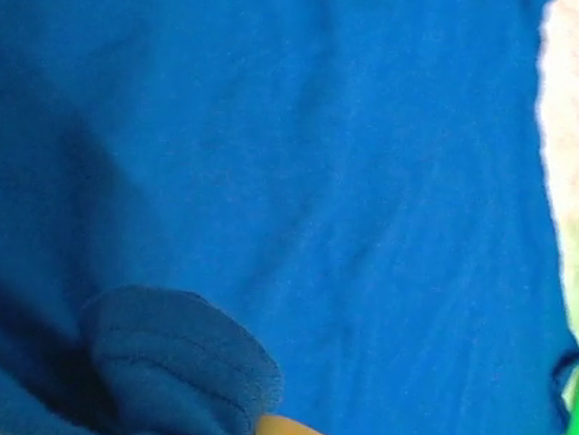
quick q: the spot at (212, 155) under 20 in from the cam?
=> yes
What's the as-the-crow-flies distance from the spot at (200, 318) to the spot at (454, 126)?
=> 13.3 in
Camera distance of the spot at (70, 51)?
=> 7.4 in
